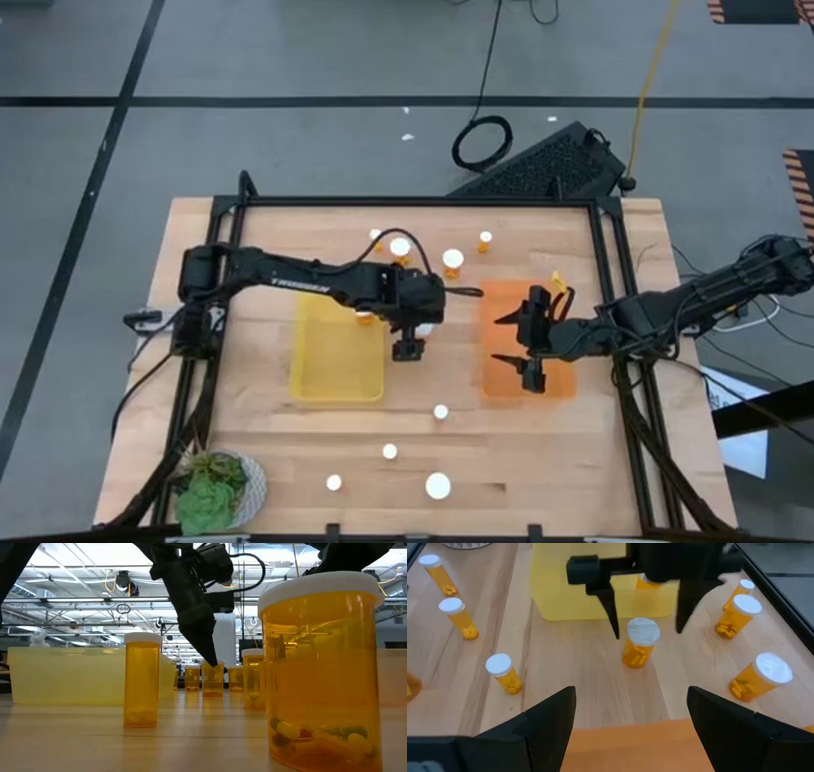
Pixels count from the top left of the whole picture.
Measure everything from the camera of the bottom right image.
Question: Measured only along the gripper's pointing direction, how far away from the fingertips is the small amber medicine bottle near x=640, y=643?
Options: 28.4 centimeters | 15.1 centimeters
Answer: 15.1 centimeters

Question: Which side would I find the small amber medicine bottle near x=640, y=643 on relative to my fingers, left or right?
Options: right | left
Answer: right

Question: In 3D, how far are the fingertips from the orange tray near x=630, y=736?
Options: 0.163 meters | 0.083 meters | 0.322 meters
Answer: 0.163 meters

